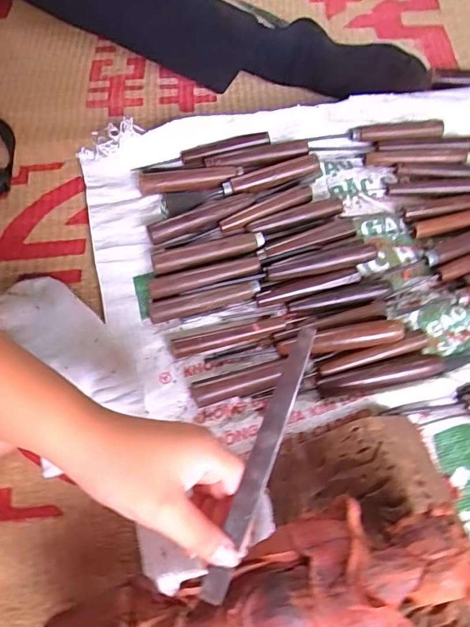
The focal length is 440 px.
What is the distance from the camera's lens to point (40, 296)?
41.0cm

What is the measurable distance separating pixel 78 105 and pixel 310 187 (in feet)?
1.04

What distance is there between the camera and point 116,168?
1.684 ft

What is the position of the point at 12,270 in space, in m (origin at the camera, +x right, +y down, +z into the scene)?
(-0.229, -0.044, 0.455)

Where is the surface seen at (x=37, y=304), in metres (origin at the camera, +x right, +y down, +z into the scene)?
(-0.179, -0.008, 0.400)

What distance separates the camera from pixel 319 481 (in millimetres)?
330

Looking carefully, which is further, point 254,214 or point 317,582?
point 254,214

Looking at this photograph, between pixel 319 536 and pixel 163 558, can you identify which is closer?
pixel 319 536

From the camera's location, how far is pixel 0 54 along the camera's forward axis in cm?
61.9

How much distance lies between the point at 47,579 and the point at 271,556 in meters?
0.19

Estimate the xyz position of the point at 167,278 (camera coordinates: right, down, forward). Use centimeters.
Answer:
(-6.6, -3.4, 43.0)

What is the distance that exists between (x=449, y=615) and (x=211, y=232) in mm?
369

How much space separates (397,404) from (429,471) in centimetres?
6.0

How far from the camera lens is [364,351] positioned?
396mm

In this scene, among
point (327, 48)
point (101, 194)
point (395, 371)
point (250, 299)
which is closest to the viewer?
point (395, 371)

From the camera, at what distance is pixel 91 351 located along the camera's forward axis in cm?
36.8

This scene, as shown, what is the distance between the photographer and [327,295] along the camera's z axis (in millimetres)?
424

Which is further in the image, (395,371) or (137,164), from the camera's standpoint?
(137,164)

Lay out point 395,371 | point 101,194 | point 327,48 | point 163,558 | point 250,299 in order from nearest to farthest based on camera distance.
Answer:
point 163,558
point 395,371
point 250,299
point 101,194
point 327,48

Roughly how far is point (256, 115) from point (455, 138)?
0.23m

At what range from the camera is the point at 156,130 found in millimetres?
507

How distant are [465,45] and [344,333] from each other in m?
0.52

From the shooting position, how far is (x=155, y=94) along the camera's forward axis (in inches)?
22.70
